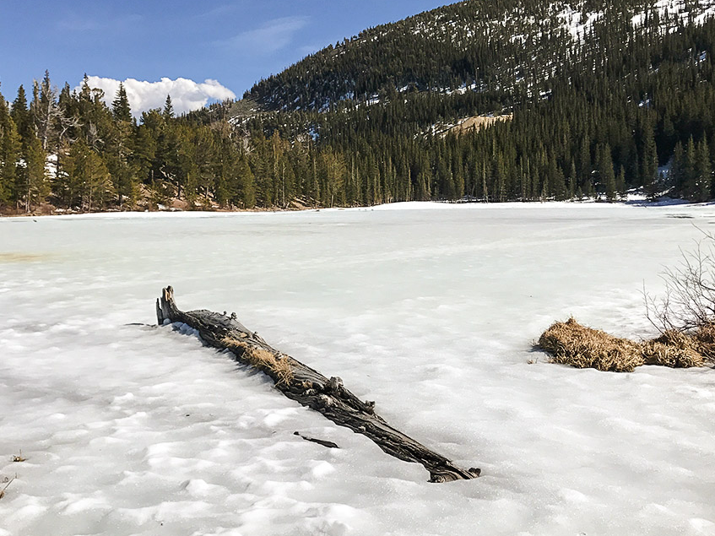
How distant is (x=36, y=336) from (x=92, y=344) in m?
1.23

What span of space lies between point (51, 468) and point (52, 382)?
2.58m

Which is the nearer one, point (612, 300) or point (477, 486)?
point (477, 486)

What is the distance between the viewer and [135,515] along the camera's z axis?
344 cm

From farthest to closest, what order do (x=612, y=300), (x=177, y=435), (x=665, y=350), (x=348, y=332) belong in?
1. (x=612, y=300)
2. (x=348, y=332)
3. (x=665, y=350)
4. (x=177, y=435)

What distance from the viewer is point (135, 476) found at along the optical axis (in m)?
4.03

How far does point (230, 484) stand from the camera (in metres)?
3.93

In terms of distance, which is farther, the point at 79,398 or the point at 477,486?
the point at 79,398

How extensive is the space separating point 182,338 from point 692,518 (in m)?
7.03

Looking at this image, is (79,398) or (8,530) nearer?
(8,530)

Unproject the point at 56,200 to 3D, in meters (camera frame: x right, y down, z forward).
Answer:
(-38.90, -8.74, 63.90)

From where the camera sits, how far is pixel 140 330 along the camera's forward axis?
29.1 feet

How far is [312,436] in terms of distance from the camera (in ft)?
16.0

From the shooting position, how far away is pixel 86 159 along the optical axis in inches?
2400

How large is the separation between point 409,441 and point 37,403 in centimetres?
418

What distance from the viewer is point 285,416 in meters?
5.38

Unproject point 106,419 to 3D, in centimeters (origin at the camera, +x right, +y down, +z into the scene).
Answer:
(-259, 156, 522)

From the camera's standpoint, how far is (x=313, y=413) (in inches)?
216

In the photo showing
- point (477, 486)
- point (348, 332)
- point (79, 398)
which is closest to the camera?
point (477, 486)

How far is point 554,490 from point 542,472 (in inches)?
11.8

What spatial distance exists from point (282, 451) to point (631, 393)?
3972 mm

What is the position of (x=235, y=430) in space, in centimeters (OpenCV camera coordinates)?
(-121, 159, 502)

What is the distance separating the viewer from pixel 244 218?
190ft
